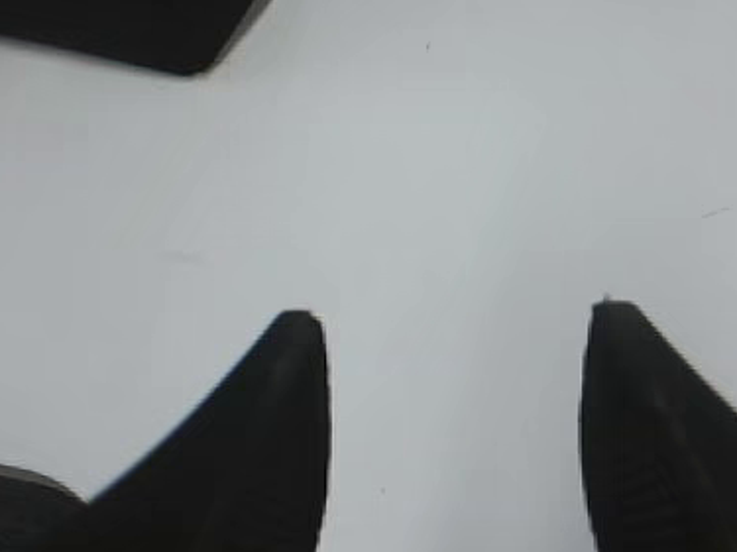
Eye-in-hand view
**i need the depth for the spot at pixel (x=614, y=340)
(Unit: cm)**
Approximately 10.7 cm.

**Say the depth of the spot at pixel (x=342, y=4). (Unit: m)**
Approximately 0.435 m.

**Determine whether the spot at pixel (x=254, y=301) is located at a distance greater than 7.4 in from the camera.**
Yes.

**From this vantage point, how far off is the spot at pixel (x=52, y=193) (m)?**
Approximately 0.389 m.

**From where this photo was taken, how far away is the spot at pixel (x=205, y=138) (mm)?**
Approximately 399 mm.

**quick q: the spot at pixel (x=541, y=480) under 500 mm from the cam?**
Yes.

